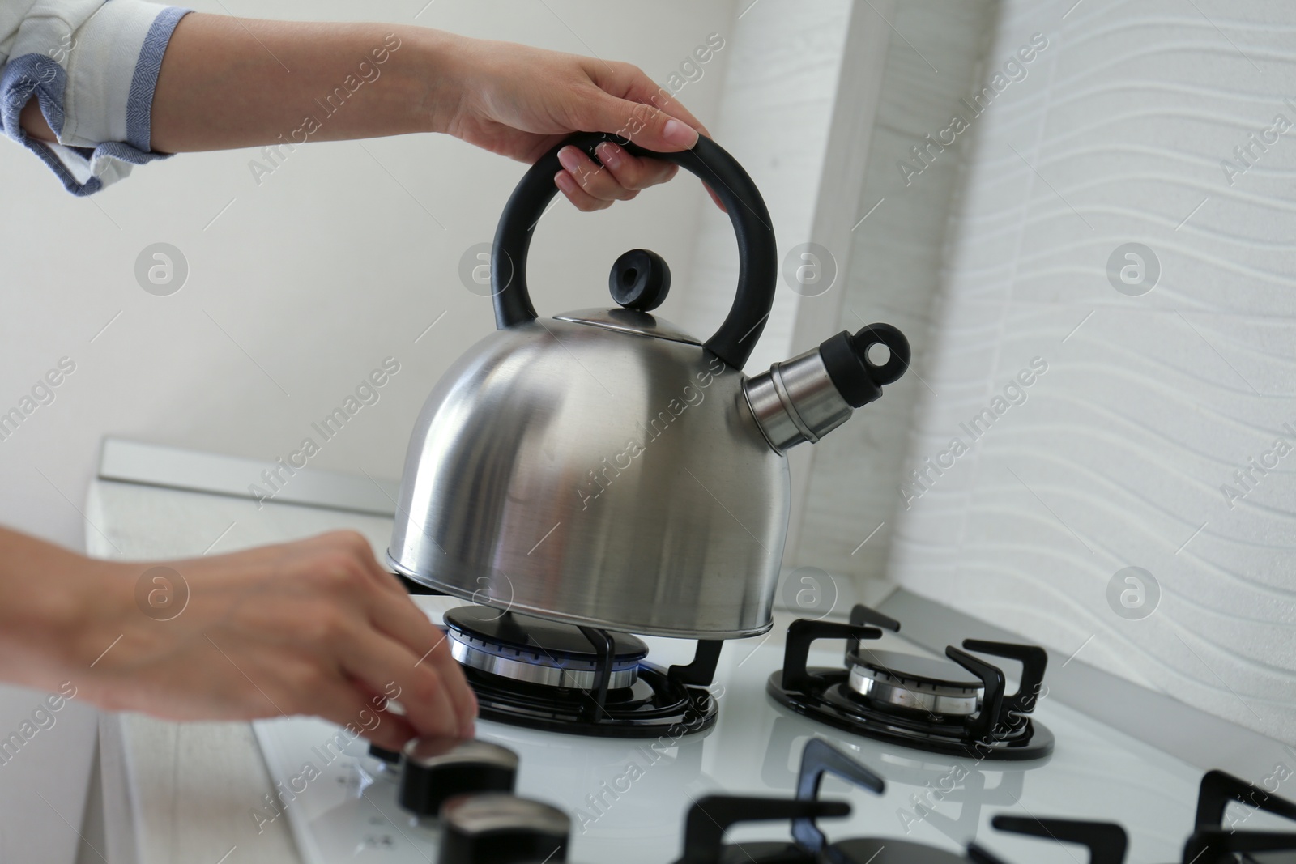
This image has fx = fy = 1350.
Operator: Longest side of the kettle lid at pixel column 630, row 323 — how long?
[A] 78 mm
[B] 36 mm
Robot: [A] 78 mm
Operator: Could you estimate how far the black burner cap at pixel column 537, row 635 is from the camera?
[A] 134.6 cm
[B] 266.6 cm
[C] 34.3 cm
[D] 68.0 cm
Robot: [D] 68.0 cm
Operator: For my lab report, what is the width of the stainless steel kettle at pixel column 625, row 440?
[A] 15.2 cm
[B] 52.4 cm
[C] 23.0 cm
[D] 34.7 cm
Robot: [C] 23.0 cm
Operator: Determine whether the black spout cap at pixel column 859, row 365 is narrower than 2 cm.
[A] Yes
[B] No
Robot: [B] No
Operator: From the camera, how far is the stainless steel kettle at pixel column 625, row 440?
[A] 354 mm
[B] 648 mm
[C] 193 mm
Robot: [B] 648 mm
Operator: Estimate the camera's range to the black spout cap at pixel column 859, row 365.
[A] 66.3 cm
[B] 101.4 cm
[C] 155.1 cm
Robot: [A] 66.3 cm
